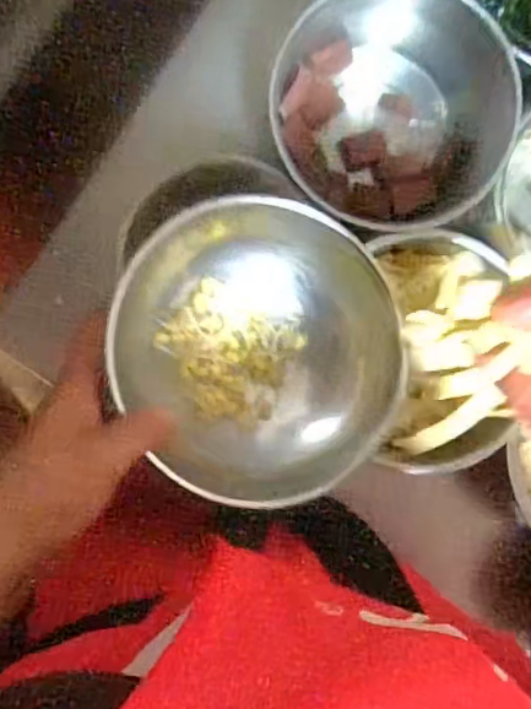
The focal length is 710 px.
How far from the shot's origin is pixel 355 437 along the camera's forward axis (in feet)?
1.307

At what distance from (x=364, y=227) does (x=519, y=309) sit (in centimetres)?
20.8

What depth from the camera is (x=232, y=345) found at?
415 mm

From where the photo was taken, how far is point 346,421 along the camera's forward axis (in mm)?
398

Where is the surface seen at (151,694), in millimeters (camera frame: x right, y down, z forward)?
(-33, 97, 202)

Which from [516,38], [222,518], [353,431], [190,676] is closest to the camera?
[190,676]

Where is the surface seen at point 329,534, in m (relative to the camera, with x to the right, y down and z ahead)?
(0.033, 0.094, 0.370)

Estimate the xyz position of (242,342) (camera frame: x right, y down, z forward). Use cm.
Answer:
(-1.4, -0.7, 42.2)

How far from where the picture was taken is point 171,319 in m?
0.409

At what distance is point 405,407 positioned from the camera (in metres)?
0.384

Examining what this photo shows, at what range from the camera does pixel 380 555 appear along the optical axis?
0.368 m

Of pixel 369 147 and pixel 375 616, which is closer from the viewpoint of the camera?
pixel 375 616

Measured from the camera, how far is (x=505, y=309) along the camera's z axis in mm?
261

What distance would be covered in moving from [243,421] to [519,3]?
1.079ft

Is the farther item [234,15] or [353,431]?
[234,15]

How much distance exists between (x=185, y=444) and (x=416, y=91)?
0.326 m

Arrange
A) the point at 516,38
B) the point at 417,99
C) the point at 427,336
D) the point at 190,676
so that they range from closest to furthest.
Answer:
the point at 190,676 → the point at 427,336 → the point at 516,38 → the point at 417,99

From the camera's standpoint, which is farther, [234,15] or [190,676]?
[234,15]

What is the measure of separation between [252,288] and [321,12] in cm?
18.4

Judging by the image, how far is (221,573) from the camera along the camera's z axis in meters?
0.273

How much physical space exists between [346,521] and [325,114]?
31.2cm

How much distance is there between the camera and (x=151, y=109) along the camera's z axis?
0.524 m

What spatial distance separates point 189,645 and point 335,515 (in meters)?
0.161
